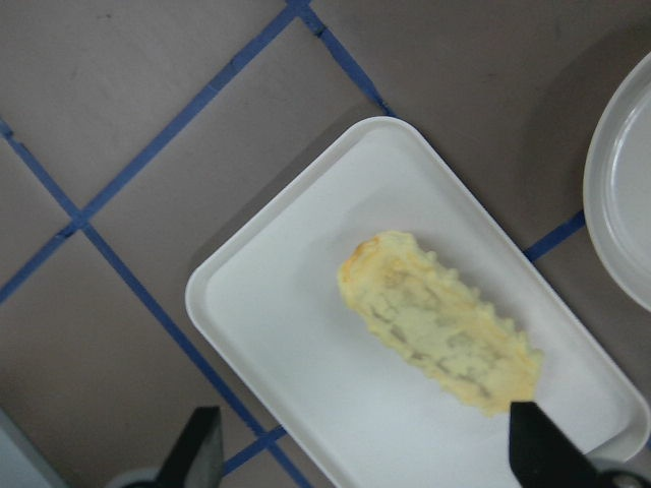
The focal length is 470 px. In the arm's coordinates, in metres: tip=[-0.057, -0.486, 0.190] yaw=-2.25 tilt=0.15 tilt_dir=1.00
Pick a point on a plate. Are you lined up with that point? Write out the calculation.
Plate: at (378, 426)
Where the gripper would land: (381, 302)
Error right in the picture ≈ -0.005 m
Error up in the picture ≈ -0.110 m
Picture right, in the arm's axes = (cos(yaw), sin(yaw)) = (cos(-2.25), sin(-2.25)) = (-0.628, -0.778)
Picture up, in the arm's axes = (-sin(yaw), cos(yaw)) = (0.778, -0.628)
Move = error right × picture right + error up × picture up = -0.005 × (-0.628, -0.778) + (-0.110) × (0.778, -0.628) = (-0.082, 0.073) m
Target = tip + move = (-0.057, -0.486) + (-0.082, 0.073) = (-0.139, -0.413) m
Distance to move = √((-0.082)² + 0.073²) = 0.110 m
Lined up (within 0.02 m)? 0.110 ≥ 0.02, so no
